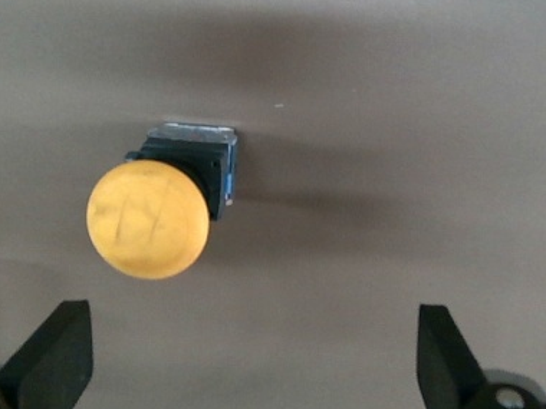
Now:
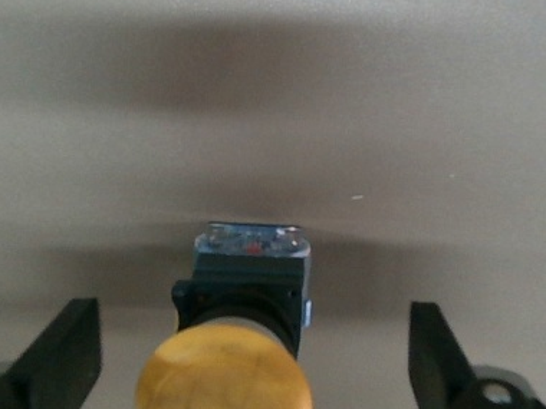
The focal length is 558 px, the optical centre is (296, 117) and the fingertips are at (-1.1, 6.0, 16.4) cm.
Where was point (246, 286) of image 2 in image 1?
[180, 156]
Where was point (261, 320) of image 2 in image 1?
[185, 172]
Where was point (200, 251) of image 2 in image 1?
[150, 136]
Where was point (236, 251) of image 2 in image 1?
[178, 138]
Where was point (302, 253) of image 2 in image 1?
[229, 141]
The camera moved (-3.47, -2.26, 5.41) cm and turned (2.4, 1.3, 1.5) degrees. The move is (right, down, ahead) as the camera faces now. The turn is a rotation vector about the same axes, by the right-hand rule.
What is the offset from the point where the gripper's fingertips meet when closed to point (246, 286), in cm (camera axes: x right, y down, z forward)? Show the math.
In image 1: (180, 156)
Lens distortion: small
With the camera's turn undone = (180, 156) rotated by (-2.4, -1.3, -1.5) degrees = (168, 183)
Parallax in y = 183 - 286 = -103 px
Pixels from centre = 183 - 117 = 66 px
Depth = (focal length · move down - pixels from centre · move ahead) / parallax = (558 · (-2.26) - 66 · 5.41) / (-103) = (-1261.08 - 357.06) / (-103) = -1618.14 / (-103) = 15.7 cm
Right of the camera = (x - centre x) · depth / focal length = (246 - 296) · 15.7 / 558 = -1.4 cm
Down from the camera = (y - centre y) · depth / focal length = (286 - 117) · 15.7 / 558 = 4.8 cm
From the fingertips = (right, down, depth) - fingertips = (-1.4, 4.8, 15.7) - (-1.1, 6.0, 16.4) = (-0.3, -1.2, -0.7) cm
Would the fingertips close on that exact spot? maybe
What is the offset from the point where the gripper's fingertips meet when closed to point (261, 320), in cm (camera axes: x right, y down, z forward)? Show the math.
In image 1: (185, 172)
Lens distortion: small
With the camera's turn undone = (185, 172) rotated by (-2.4, -1.3, -1.5) degrees = (173, 199)
Parallax in y = 199 - 320 = -121 px
Pixels from centre = 199 - 117 = 82 px
Depth = (focal length · move down - pixels from centre · move ahead) / parallax = (558 · (-2.26) - 82 · 5.41) / (-121) = (-1261.08 - 443.62) / (-121) = -1704.7 / (-121) = 14.1 cm
Right of the camera = (x - centre x) · depth / focal length = (261 - 296) · 14.1 / 558 = -0.9 cm
Down from the camera = (y - centre y) · depth / focal length = (320 - 117) · 14.1 / 558 = 5.1 cm
From the fingertips = (right, down, depth) - fingertips = (-0.9, 5.1, 14.1) - (-1.1, 6.0, 16.4) = (0.2, -0.9, -2.3) cm
Would the fingertips close on that exact spot? maybe
